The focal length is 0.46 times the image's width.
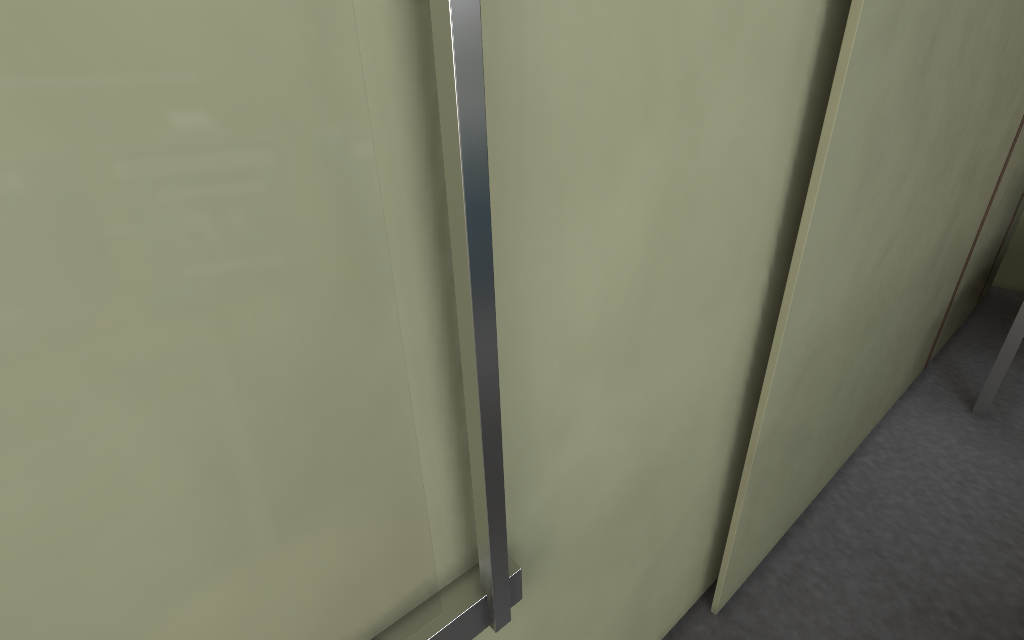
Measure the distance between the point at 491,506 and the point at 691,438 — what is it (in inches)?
25.90

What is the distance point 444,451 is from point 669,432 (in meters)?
0.581

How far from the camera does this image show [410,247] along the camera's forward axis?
488mm

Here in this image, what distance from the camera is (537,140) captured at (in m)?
0.546

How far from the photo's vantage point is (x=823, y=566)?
64.69 inches

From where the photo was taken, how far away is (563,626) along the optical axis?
991 mm

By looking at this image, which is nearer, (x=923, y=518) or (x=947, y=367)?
(x=923, y=518)

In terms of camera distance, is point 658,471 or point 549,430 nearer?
point 549,430

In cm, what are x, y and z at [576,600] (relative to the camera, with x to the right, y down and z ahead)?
(13.1, 56.9, 99.0)

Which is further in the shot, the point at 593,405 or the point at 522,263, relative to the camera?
the point at 593,405

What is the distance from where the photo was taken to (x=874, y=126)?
102.1 centimetres

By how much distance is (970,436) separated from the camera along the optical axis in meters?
2.199

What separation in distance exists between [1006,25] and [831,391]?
1.193 meters

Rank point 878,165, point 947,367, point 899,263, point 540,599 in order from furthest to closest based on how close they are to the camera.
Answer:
point 947,367
point 899,263
point 878,165
point 540,599

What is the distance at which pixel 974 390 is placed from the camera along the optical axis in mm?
2510

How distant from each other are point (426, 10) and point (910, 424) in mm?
2795

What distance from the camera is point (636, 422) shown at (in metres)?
0.909

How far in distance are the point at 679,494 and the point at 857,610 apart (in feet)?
2.925

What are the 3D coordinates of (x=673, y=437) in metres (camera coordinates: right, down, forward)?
(0.343, 0.249, 1.035)

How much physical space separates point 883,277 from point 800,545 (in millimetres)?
960

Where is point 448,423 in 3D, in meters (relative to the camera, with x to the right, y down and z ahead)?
(-0.078, 0.127, 0.600)

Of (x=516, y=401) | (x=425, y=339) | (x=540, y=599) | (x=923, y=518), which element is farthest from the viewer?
(x=923, y=518)

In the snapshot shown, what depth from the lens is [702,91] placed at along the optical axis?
27.99 inches
